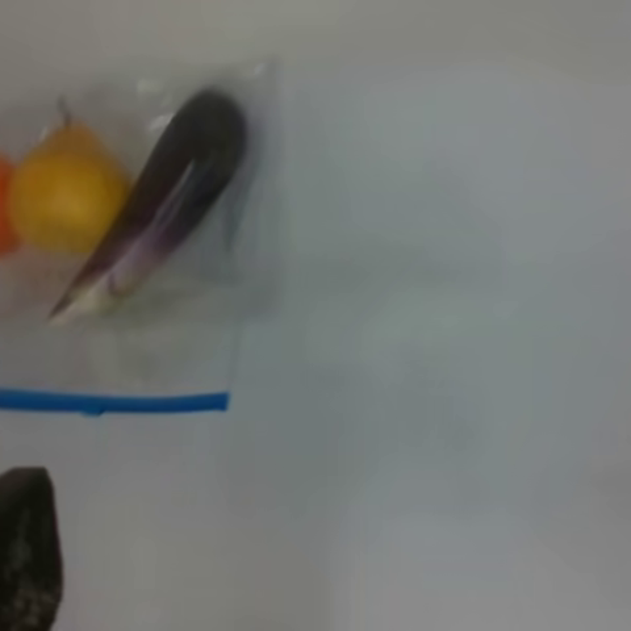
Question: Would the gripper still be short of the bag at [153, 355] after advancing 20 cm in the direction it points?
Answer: Yep

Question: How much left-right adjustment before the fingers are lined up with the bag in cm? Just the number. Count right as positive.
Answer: -11.4

